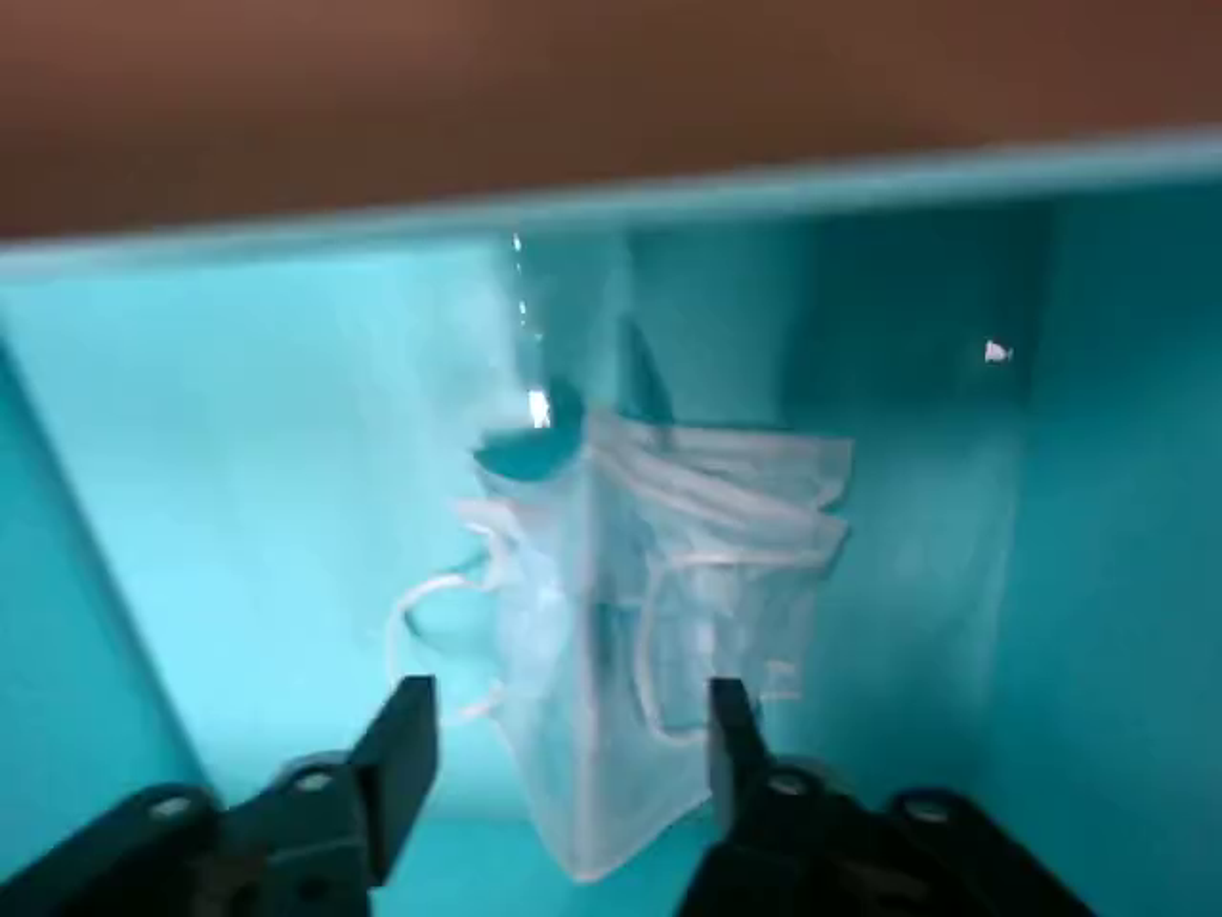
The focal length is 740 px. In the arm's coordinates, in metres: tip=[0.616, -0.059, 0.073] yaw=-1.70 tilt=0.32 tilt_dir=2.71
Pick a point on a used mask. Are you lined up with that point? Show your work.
Used mask: pixel (638, 610)
Going straight down, the gripper lands at: (599, 600)
Error right in the picture: about 0.009 m
Error up in the picture: about -0.008 m
Picture right, in the arm's axes = (cos(yaw), sin(yaw)) = (cos(-1.70), sin(-1.70)) = (-0.129, -0.992)
Picture up, in the arm's axes = (-sin(yaw), cos(yaw)) = (0.992, -0.129)
Move = error right * picture right + error up * picture up = 0.009 * (-0.129, -0.992) + (-0.008) * (0.992, -0.129) = (-0.009, -0.008) m
New position = tip + move = (0.616, -0.059) + (-0.009, -0.008) = (0.607, -0.067) m
Length of the move = sqrt((-0.009)^2 + (-0.008)^2) = 0.012 m
Lined up (within 0.02 m)? 0.012 < 0.02, so yes
